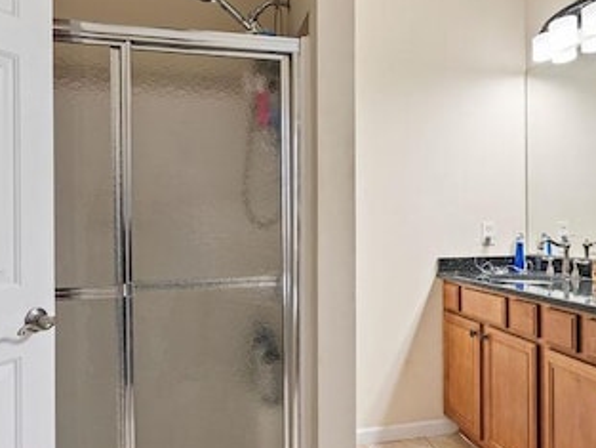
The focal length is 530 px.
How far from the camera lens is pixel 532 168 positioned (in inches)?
117

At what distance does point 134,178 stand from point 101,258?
28 cm

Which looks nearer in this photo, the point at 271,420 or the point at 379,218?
the point at 271,420

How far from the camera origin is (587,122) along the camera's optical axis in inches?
103

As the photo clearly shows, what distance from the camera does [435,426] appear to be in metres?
2.88

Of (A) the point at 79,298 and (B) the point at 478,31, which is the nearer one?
(A) the point at 79,298

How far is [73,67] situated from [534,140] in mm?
2401

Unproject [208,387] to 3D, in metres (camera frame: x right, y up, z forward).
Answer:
(-0.29, -0.56, 1.84)

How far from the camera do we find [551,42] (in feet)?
8.99

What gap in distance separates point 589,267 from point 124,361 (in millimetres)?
2167

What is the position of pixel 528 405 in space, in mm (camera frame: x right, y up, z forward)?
(951, -744, 2027)

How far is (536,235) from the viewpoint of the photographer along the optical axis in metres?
2.91

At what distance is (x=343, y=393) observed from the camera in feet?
5.60

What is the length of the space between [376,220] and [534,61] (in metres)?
1.33

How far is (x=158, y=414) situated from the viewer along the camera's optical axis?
1.81 meters

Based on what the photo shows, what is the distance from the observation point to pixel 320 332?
1702 millimetres

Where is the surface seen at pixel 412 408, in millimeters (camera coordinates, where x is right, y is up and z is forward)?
(657, -1047, 2876)

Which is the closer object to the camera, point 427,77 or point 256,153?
point 256,153

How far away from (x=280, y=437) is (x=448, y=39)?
90.9 inches

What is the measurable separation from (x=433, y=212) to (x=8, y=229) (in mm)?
2096

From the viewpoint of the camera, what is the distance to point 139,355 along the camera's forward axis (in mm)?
1803
